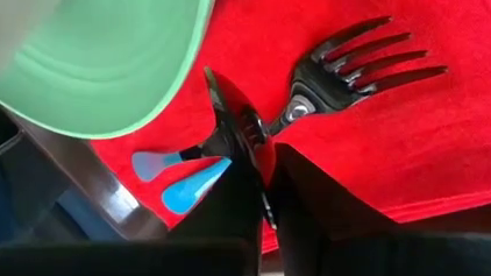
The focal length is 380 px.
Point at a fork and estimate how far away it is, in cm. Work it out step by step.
Location: (328, 89)
Edge pixels: (334, 35), (358, 101)
Size in pixels = √((358 - 334)² + (101 - 35)²) = 70 px
True size ≈ 2.6 cm
Distance = focal length × true size / size in pixels = 380 × 2.6 / 70 = 14.1 cm
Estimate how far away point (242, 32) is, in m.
0.145
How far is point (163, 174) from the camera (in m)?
0.237
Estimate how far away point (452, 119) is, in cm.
11.9
